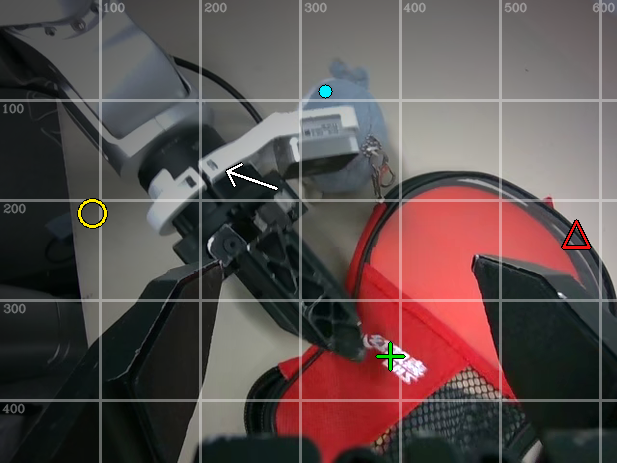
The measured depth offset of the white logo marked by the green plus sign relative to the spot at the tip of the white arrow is 0.038 m.
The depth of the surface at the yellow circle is 0.262 m.
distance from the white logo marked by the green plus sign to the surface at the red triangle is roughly 0.184 m
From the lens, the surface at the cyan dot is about 0.262 m away.
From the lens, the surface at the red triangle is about 0.282 m away.
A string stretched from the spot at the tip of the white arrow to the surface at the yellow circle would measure 0.145 m.
